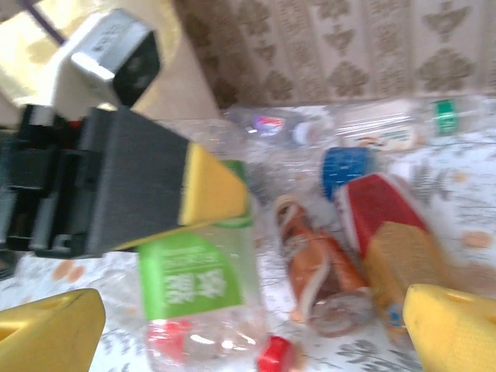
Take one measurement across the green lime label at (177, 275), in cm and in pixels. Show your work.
True size ≈ 4.2 cm
Edges: (142, 282), (231, 265)
Size in the image = √((231 − 142)² + (282 − 265)²) = 91 px
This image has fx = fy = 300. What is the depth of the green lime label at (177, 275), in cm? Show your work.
Depth = focal length × true size ÷ size in the image = 300 × 4.2 ÷ 91 = 13.8 cm
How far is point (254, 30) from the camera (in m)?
0.537
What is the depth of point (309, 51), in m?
0.511
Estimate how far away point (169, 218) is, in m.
0.121
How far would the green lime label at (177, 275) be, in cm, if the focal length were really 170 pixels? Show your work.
Depth = focal length × true size ÷ size in the image = 170 × 4.2 ÷ 91 = 7.8 cm
